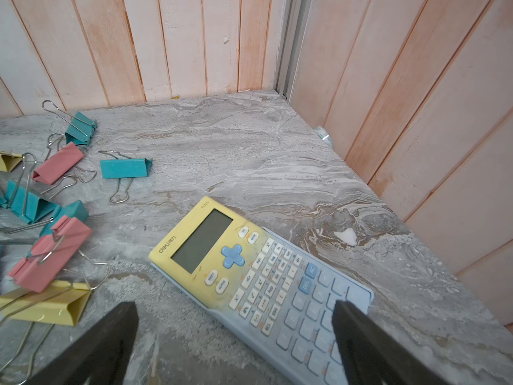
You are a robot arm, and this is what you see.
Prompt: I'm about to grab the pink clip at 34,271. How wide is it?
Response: 0.030 m

